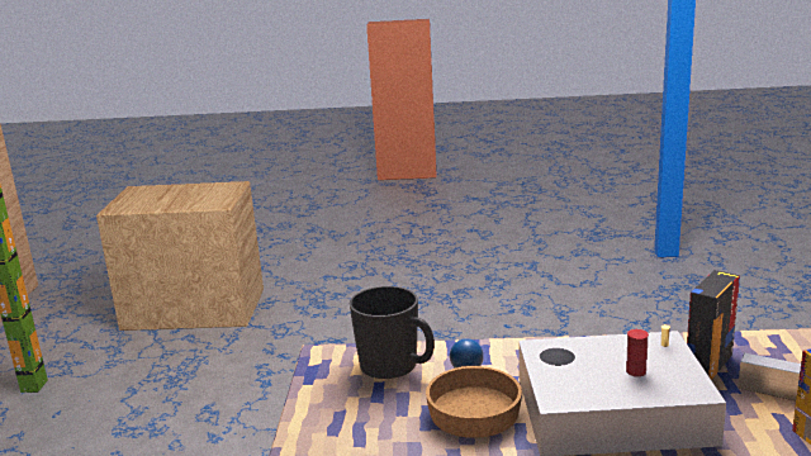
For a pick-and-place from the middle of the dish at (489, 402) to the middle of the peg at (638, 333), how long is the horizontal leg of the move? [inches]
~7in.

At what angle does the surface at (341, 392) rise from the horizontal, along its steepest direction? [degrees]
~0°.

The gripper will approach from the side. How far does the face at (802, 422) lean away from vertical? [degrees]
~0°.

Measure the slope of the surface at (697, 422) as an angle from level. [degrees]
~90°.

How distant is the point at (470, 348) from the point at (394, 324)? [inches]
~4in.

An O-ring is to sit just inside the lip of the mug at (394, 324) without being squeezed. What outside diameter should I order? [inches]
~3in.

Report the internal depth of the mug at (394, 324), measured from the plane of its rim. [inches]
~3in.

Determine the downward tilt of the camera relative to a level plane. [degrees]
~21°.

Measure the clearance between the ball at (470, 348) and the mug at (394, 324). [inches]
~1in.

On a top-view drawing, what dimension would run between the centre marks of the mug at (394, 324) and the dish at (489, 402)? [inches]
~6in.

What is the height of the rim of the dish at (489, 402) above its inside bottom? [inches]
~1in.

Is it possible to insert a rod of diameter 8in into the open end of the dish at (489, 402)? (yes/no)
No.

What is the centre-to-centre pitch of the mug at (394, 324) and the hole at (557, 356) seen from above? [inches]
~8in.

